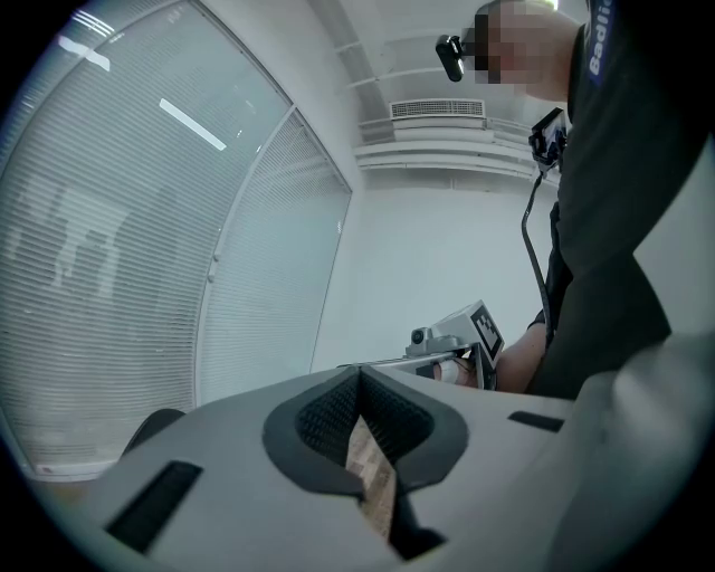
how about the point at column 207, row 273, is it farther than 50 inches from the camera No.
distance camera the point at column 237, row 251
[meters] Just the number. 0.855
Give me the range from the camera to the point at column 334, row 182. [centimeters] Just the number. 156.4
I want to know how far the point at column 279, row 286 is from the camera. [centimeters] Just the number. 121.0
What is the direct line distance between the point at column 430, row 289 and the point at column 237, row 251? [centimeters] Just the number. 168.5
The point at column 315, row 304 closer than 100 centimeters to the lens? No.
